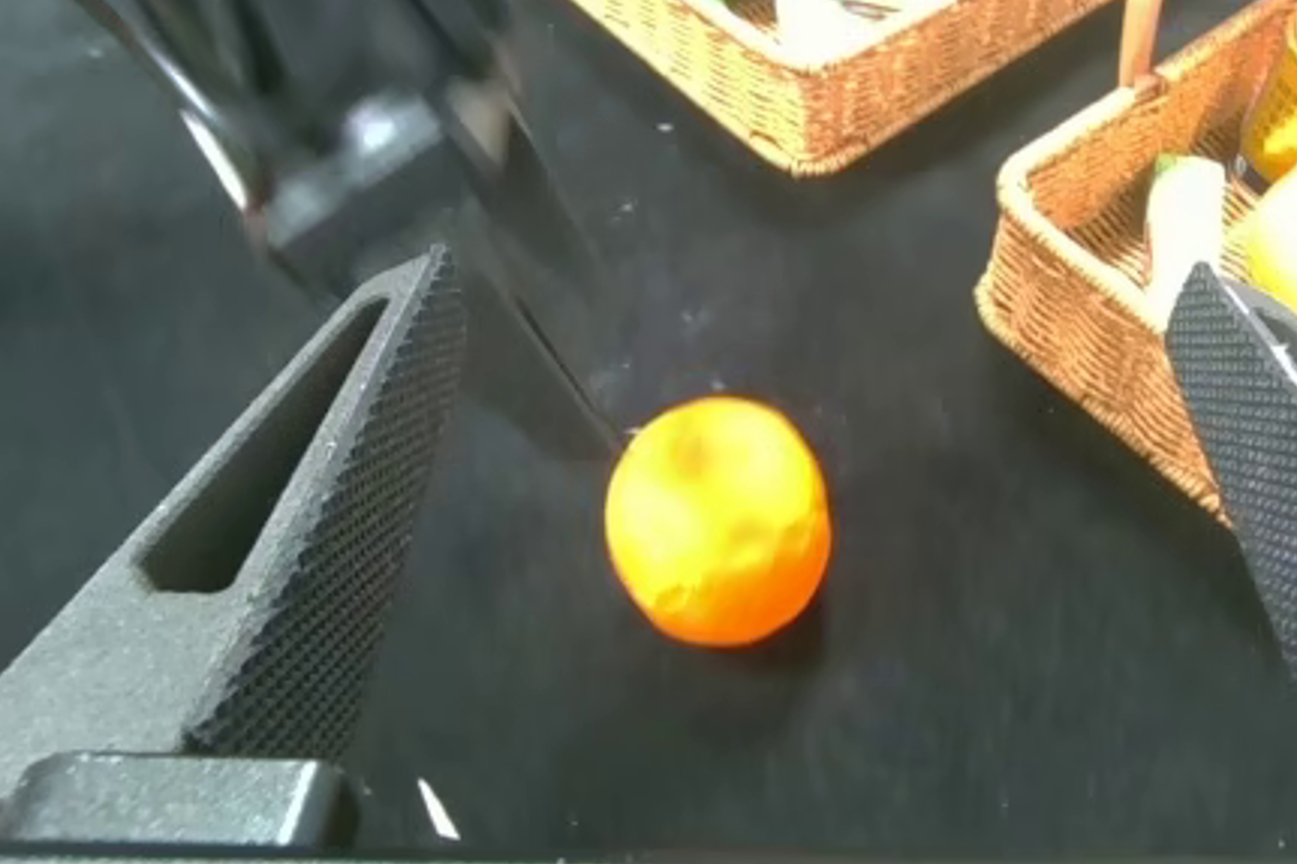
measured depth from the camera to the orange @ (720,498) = 11.4 in
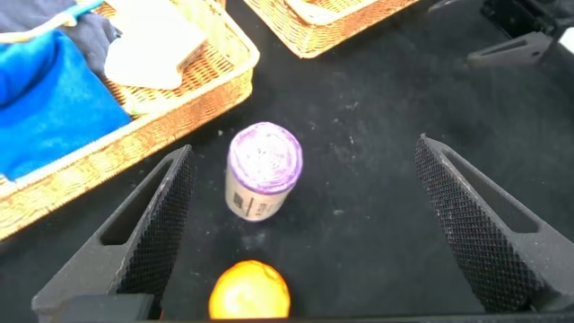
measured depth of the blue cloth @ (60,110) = 10.8 in
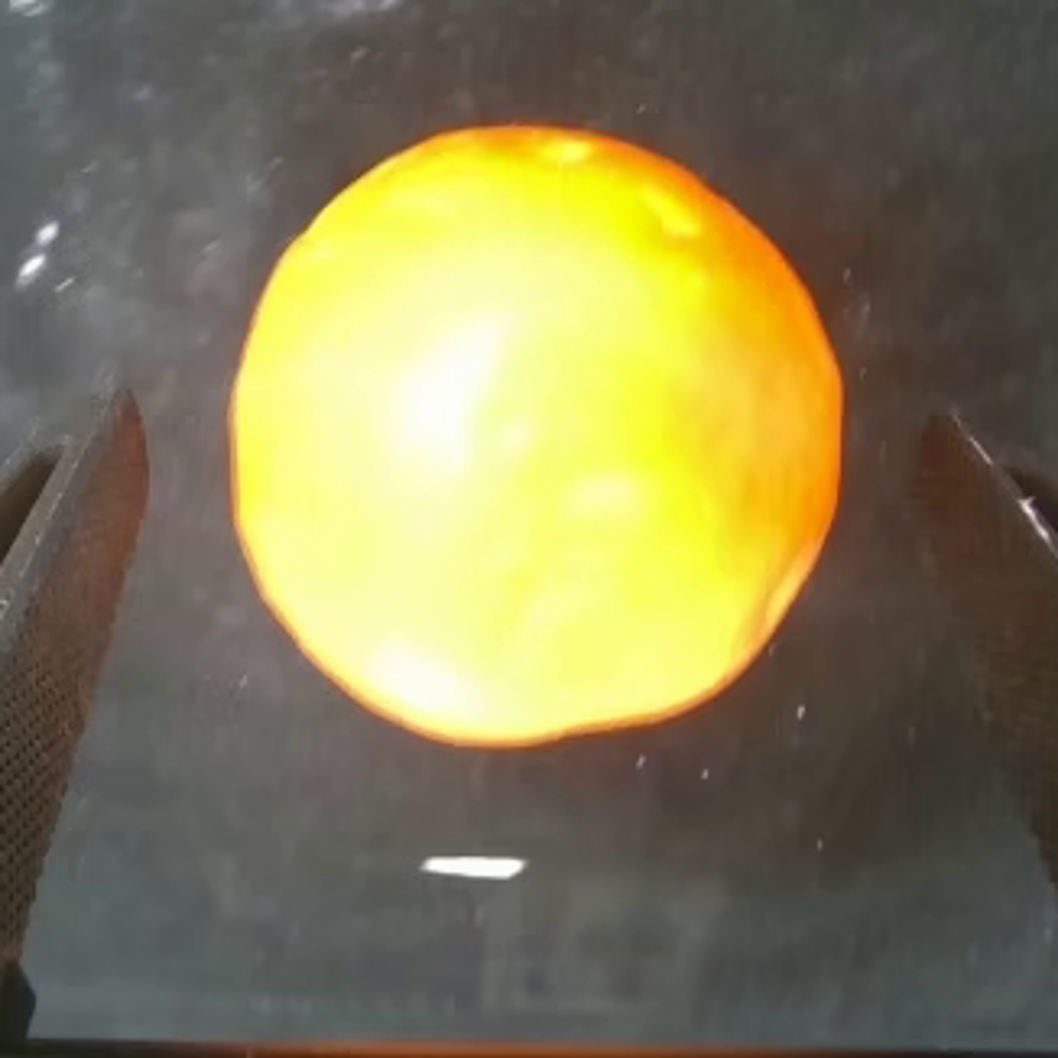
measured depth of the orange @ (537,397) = 3.8 in
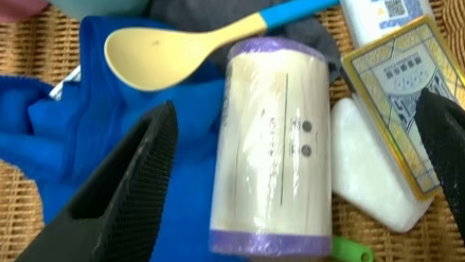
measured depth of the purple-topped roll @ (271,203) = 6.7 in
